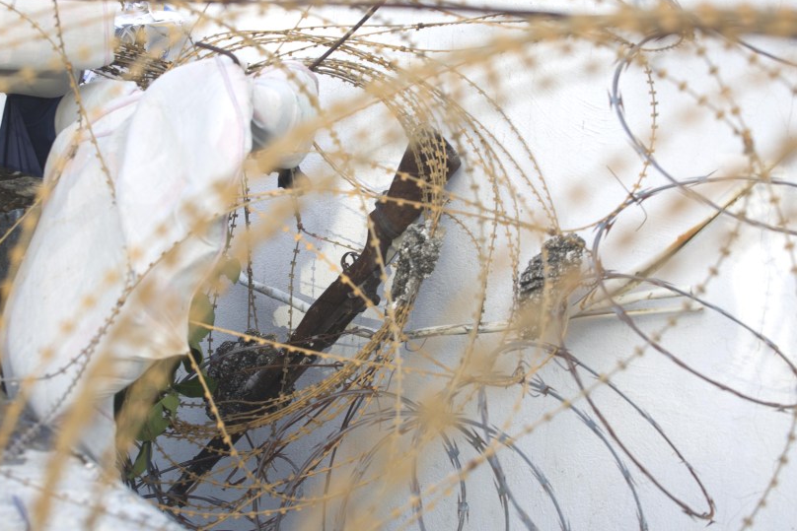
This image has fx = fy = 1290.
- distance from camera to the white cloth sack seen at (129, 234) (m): 2.25
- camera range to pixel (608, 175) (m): 2.71
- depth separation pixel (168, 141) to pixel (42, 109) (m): 0.51
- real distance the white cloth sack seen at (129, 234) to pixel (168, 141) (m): 0.18
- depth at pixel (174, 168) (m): 2.27
